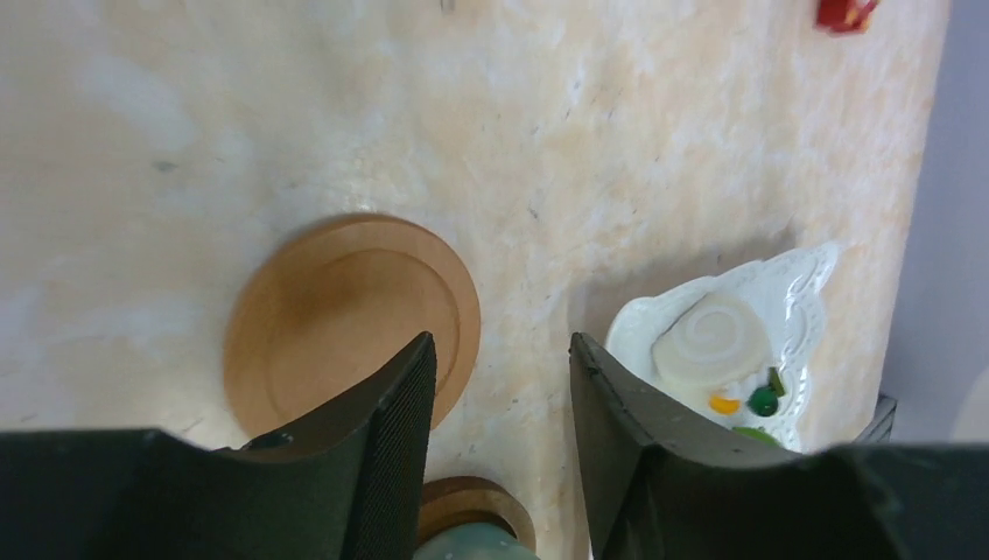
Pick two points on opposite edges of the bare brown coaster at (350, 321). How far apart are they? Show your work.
Actual size ≈ 8.9 cm
Edge pixels: (226, 329), (480, 316)
Apparent size = √((480 − 226)² + (329 − 316)²) = 254 px
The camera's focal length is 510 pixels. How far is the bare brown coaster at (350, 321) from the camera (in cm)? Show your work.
Distance from the camera = focal length × actual size / apparent size = 510 × 8.9 / 254 = 17.9 cm
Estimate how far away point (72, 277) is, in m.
0.124
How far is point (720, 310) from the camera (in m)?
0.274
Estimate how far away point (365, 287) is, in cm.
16.9
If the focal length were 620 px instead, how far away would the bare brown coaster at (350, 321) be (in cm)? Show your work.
Distance from the camera = focal length × actual size / apparent size = 620 × 8.9 / 254 = 21.7 cm
